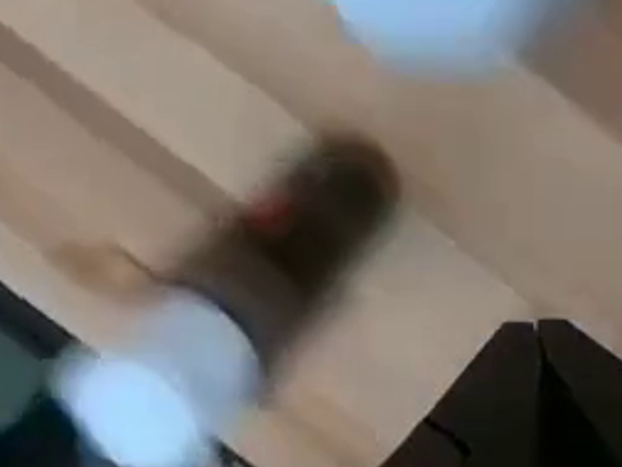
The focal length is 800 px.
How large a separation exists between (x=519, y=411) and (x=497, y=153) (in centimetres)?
14.7

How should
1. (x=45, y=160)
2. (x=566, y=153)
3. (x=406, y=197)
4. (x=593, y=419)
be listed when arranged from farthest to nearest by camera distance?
(x=45, y=160)
(x=406, y=197)
(x=566, y=153)
(x=593, y=419)

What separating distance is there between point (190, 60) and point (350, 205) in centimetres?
7.0

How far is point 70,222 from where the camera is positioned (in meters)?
0.306

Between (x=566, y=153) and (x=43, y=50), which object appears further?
(x=43, y=50)

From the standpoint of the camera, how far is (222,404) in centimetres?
16.5

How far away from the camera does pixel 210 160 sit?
26.2 centimetres

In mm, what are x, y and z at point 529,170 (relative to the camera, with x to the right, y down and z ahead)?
(60, -17, 211)

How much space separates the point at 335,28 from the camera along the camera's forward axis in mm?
218

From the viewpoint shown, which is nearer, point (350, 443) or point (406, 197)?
point (406, 197)

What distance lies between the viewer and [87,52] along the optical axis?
0.864 feet

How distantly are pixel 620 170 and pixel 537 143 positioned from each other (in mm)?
23

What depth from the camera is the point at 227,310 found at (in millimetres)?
171

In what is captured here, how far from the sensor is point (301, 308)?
0.618 ft

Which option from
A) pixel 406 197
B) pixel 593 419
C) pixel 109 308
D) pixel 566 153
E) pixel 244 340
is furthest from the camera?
pixel 109 308

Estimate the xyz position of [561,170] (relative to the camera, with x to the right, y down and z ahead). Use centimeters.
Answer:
(6.8, -1.7, 20.6)

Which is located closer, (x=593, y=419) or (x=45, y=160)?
(x=593, y=419)

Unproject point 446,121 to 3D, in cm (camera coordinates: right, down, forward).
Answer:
(3.8, -3.1, 21.5)

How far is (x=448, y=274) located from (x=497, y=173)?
0.039 m

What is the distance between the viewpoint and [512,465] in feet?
0.208

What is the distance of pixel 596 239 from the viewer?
0.211 meters

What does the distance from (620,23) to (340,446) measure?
188 millimetres
